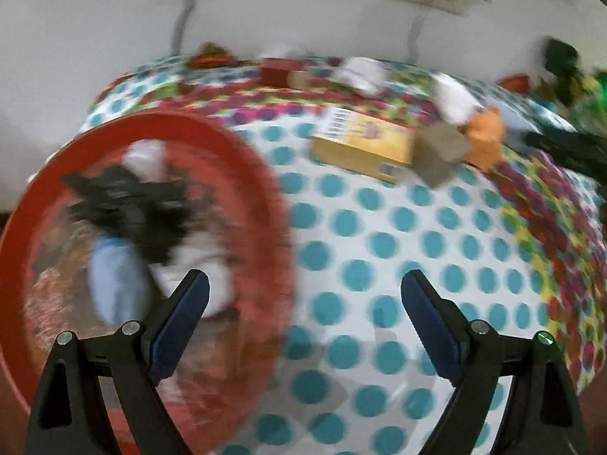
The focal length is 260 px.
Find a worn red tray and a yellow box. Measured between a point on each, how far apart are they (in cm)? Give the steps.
Worn red tray: pixel (214, 395), depth ≈ 13.0 cm
Yellow box: pixel (350, 140), depth ≈ 22.2 cm
Offset in the image plane ≈ 20.5 cm
Depth offset = 22.2 − 13.0 = 9.2 cm
Straight-line distance = √(offset in the image plane² + depth offset²) = √(20.5² + 9.2²) = 22.5 cm
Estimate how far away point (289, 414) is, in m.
0.128
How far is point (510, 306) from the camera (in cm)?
16.4
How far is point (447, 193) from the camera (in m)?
0.231
